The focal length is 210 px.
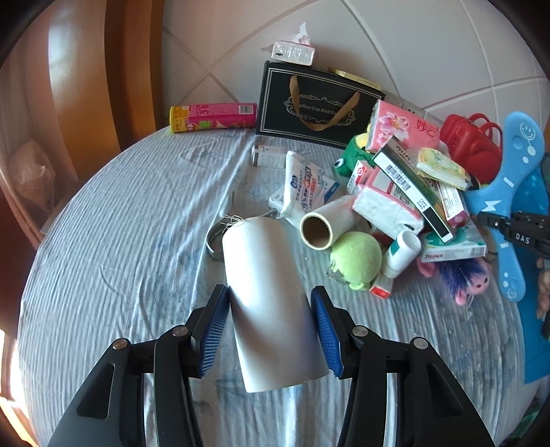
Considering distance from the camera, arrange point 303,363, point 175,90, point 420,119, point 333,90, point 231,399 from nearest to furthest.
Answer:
point 303,363 < point 231,399 < point 420,119 < point 333,90 < point 175,90

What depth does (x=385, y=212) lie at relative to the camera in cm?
22.9

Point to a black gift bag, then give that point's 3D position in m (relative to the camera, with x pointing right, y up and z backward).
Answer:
(316, 103), at (0.100, 0.292, -0.398)

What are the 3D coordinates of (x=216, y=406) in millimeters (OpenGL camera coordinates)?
(-52, -161, -147)

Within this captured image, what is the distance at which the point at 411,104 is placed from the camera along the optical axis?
0.437m

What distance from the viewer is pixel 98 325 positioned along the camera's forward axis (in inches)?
6.57

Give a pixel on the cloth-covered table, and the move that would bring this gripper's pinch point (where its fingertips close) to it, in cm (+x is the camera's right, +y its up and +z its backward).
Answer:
[120, 258], offset (-19.7, 0.5, -9.6)

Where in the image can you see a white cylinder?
[268, 296]

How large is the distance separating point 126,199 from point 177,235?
0.134 m

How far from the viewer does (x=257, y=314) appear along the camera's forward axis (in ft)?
0.329

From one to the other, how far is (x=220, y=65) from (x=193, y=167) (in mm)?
352

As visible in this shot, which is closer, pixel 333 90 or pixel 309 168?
pixel 309 168

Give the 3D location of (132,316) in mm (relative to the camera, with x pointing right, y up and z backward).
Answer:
(-153, -90, -186)

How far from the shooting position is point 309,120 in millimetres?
432

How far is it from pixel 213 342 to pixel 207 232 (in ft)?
0.600

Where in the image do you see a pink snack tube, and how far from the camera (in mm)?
(213,117), 422 mm

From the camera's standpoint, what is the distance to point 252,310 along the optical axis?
102 millimetres

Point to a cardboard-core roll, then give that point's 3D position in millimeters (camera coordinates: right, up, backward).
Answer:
(327, 223), at (62, 13, -232)

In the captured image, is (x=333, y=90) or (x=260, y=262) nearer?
(x=260, y=262)

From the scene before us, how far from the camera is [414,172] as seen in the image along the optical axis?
208 millimetres

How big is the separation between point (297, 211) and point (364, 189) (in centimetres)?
9.1

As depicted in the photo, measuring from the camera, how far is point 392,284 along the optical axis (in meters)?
0.238
